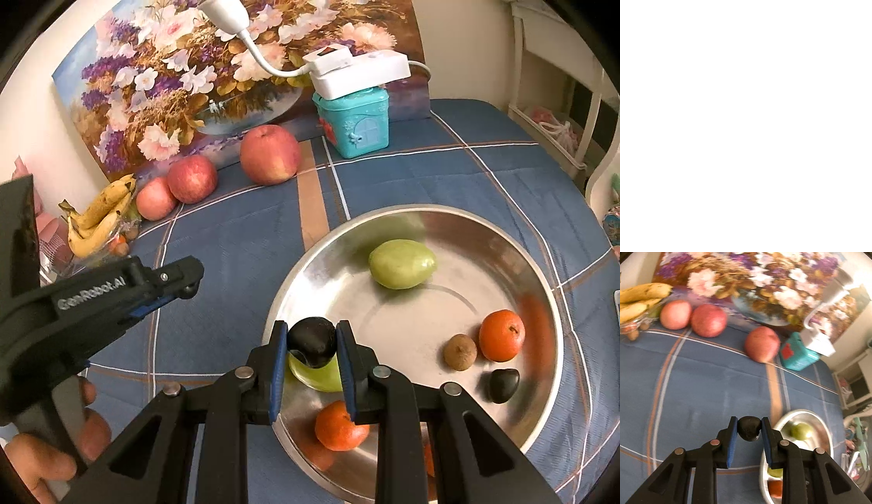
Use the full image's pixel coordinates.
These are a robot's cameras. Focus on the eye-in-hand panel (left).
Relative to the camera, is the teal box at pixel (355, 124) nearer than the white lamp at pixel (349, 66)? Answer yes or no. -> no
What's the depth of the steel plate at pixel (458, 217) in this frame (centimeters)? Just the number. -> 16.7
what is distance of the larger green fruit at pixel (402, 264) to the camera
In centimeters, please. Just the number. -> 16.0
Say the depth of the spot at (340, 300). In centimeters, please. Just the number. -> 19.0
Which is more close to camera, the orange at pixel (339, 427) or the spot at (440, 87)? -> orange at pixel (339, 427)
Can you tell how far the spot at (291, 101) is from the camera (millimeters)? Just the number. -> 278
